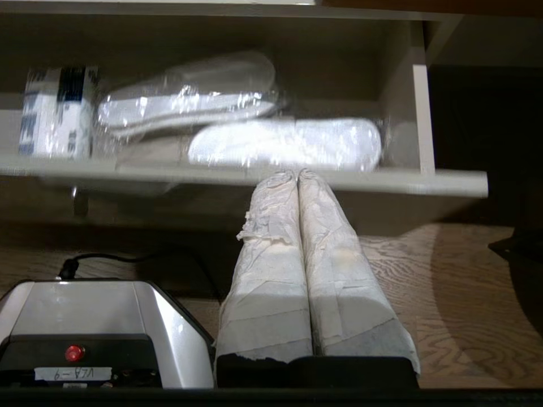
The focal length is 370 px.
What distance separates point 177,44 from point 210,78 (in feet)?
0.291

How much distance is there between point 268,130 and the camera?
0.492 meters

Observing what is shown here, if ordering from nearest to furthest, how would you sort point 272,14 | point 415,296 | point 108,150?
point 272,14 → point 108,150 → point 415,296

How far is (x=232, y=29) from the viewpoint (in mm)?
498

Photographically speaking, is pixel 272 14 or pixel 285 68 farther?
pixel 285 68

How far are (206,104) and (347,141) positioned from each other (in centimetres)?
20.2

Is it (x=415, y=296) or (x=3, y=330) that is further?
(x=415, y=296)

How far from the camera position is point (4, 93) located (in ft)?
1.810

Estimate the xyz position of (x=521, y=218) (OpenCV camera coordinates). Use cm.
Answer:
(61.2, 3.7, 87.7)

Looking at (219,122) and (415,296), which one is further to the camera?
(415,296)

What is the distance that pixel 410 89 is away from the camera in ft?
1.313

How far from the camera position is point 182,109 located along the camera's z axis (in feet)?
1.661

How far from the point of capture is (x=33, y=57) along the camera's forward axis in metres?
0.561

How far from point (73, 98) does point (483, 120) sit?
0.951 meters

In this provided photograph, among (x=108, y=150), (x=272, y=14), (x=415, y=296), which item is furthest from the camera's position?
(x=415, y=296)

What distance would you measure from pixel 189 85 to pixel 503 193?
0.804m

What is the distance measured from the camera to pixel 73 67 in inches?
20.95

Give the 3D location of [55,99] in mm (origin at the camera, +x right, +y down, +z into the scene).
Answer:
(-318, -152, 516)

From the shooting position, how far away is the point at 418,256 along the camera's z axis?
0.855 meters

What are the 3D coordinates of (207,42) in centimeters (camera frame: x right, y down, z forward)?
(-9.4, -23.7, 52.7)

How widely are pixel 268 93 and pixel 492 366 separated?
0.771 metres

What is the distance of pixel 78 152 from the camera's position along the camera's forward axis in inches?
20.26

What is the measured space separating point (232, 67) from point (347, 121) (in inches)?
6.80
